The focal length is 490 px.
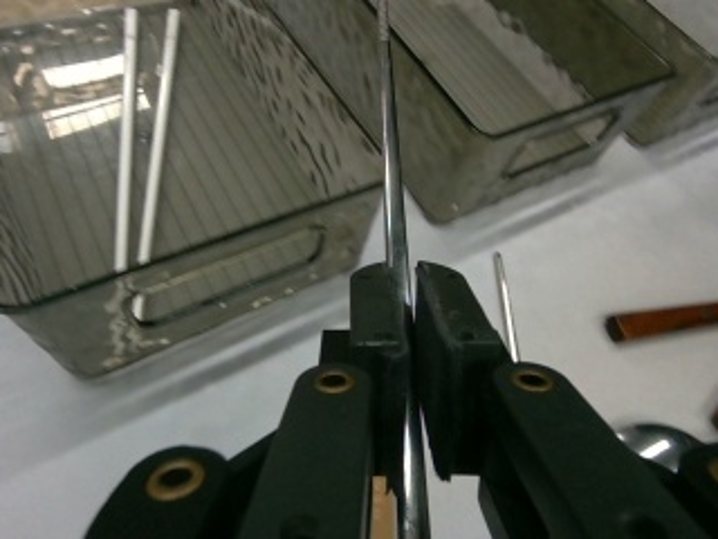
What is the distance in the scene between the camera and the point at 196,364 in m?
0.229

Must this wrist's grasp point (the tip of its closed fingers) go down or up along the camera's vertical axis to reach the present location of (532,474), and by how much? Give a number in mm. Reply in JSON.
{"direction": "down", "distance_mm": 16}

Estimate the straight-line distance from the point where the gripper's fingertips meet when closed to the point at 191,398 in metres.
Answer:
0.147

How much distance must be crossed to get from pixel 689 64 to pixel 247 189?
0.287 meters

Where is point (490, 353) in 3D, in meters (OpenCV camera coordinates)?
(0.020, 0.013, 0.075)

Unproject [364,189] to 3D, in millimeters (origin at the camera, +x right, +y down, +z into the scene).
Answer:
(2, -33, 200)

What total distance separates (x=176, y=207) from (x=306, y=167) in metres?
0.077

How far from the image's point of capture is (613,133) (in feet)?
1.008

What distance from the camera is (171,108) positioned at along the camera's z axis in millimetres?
303

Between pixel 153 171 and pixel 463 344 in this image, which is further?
pixel 153 171

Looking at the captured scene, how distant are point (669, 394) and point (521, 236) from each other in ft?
0.385

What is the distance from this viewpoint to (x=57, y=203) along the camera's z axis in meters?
0.258

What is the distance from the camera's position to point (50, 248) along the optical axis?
0.245m

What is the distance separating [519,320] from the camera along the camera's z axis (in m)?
0.269

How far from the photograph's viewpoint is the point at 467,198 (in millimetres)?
276

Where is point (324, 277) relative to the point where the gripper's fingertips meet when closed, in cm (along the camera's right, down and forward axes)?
(-2.9, -0.4, 14.2)

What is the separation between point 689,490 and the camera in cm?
5.4

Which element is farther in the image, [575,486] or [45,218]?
[45,218]

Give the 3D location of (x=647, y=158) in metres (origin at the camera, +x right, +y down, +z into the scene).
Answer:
(0.212, -0.082, 0.354)

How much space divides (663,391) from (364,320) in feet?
0.812

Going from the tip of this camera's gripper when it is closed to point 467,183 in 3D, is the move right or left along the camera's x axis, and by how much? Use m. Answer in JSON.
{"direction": "right", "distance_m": 0.047}

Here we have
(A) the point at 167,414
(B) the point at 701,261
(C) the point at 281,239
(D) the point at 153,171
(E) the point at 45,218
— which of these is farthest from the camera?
(B) the point at 701,261

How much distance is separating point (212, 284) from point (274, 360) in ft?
0.162

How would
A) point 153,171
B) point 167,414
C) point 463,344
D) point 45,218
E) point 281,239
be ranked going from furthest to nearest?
point 153,171, point 45,218, point 167,414, point 281,239, point 463,344

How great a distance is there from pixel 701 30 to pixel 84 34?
0.492 m

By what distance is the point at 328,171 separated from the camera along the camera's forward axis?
0.865ft

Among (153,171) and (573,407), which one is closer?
(573,407)
